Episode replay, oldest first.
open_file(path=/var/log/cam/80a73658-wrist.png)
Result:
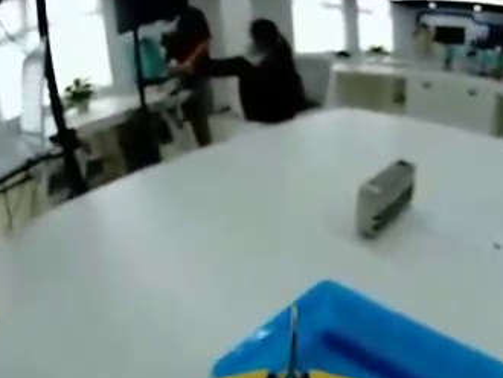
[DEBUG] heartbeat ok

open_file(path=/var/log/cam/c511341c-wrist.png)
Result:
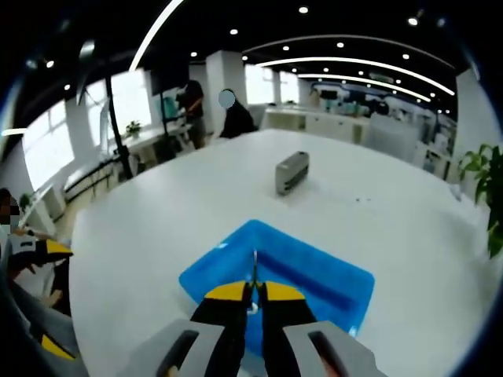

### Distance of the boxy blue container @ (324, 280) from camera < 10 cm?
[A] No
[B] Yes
A

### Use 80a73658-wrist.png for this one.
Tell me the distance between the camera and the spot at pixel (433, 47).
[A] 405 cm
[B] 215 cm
A

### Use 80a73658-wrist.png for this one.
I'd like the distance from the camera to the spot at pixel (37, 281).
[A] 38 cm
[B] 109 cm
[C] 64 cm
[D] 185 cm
A

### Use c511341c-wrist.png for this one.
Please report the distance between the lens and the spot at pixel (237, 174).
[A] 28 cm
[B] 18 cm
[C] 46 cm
C

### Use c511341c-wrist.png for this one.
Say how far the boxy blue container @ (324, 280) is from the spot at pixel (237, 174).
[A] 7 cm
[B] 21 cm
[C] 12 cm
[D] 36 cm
D

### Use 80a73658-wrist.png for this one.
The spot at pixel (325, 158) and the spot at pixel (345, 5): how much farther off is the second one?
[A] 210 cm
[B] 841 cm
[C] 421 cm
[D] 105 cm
C

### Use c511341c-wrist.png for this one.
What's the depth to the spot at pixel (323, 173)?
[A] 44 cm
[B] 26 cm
A

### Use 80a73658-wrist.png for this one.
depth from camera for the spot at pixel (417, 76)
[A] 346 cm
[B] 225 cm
B

